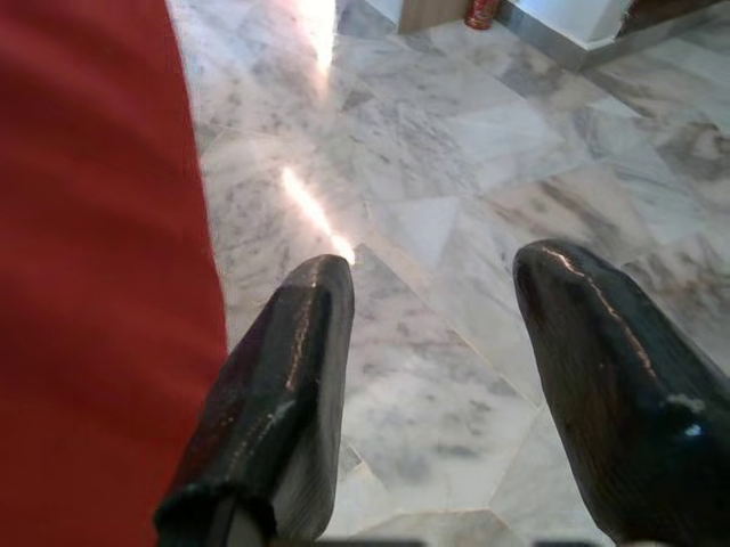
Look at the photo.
Between point 322,337 and point 436,214, the one lying at greater depth is point 436,214.
Point 619,288 appears at a camera distance of 2.8 inches.
The photo places point 319,202 at a depth of 44.0 inches.
